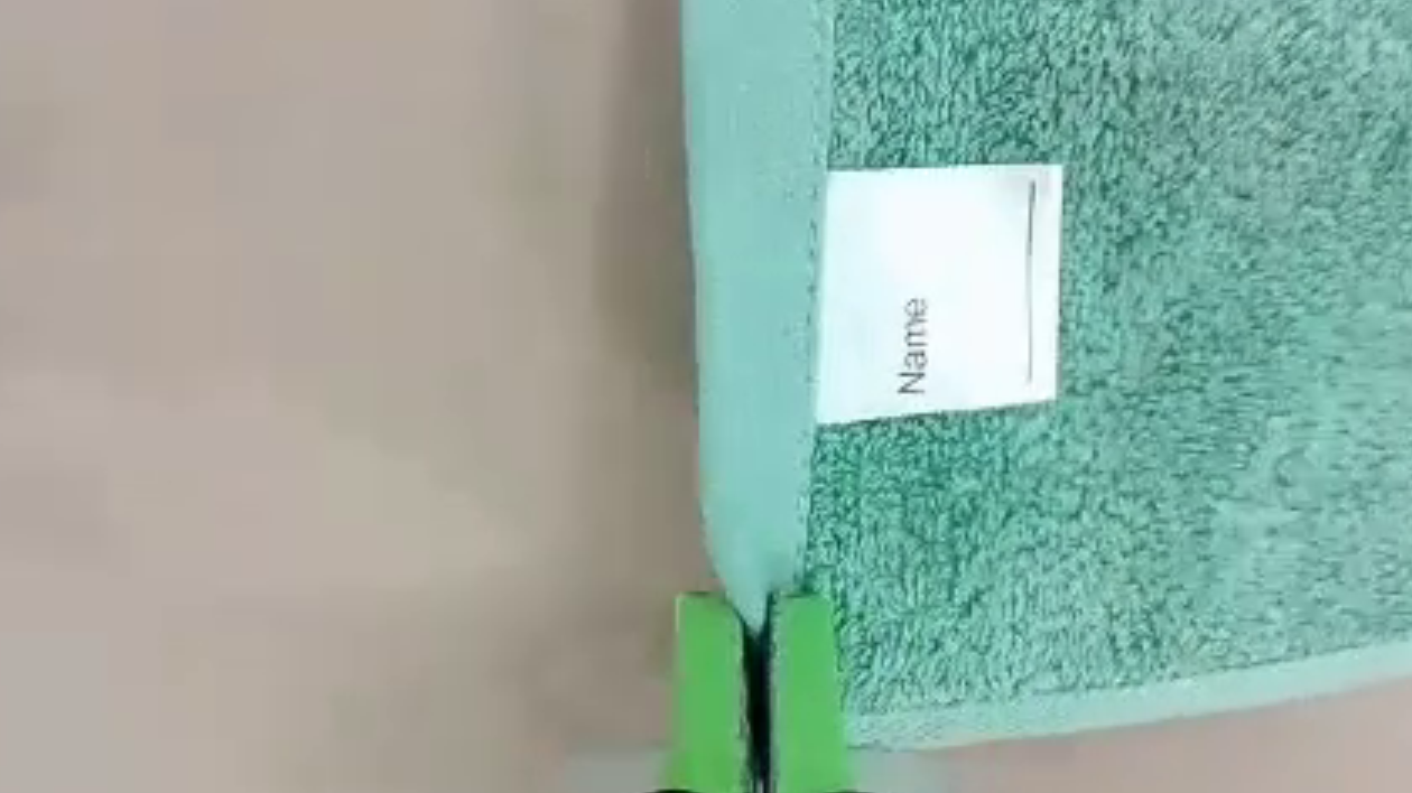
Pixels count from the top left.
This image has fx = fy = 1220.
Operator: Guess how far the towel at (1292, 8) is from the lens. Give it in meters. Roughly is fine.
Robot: Roughly 0.14 meters.
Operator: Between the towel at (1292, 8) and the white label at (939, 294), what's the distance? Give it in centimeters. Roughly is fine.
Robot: About 6 centimeters, straight-line.
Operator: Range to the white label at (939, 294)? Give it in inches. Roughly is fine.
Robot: Maybe 6 inches.
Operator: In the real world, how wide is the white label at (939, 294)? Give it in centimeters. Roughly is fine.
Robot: I'd estimate 3 centimeters.
